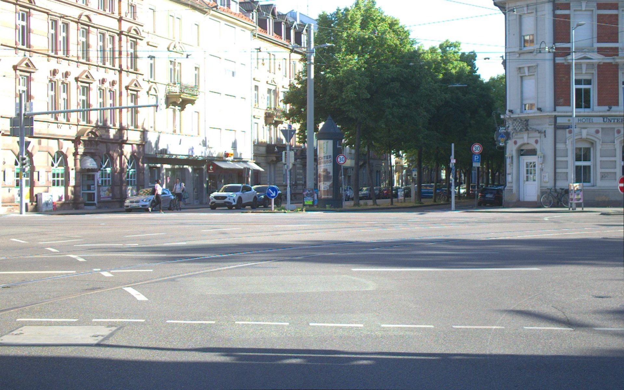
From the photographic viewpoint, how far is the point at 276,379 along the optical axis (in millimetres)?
8103

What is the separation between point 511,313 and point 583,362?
9.87ft

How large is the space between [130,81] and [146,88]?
73.1 inches

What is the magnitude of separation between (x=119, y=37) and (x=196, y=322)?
208 feet

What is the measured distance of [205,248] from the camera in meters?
21.2

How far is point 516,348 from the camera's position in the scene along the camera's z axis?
973 cm

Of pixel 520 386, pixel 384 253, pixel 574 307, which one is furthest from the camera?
pixel 384 253

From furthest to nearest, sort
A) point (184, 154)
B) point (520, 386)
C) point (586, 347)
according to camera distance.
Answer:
1. point (184, 154)
2. point (586, 347)
3. point (520, 386)

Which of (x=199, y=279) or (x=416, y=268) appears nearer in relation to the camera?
(x=199, y=279)

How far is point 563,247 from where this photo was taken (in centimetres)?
2233

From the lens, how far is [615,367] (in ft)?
29.3

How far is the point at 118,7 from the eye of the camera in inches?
2828

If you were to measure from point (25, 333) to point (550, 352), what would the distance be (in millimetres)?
4624

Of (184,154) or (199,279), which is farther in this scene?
(184,154)

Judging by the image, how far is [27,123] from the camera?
58.7 m

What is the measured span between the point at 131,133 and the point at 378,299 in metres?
61.7

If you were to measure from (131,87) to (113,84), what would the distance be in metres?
2.70

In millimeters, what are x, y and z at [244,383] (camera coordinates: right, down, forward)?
(-470, 1369, 7993)

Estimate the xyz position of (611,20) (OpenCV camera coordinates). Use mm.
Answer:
(15556, -8762, 57488)

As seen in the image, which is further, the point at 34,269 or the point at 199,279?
the point at 34,269

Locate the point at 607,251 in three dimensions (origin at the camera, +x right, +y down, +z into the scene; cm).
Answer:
(567, 113, 2120)

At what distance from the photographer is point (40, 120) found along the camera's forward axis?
192 feet

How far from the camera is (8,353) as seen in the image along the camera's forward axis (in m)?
8.78
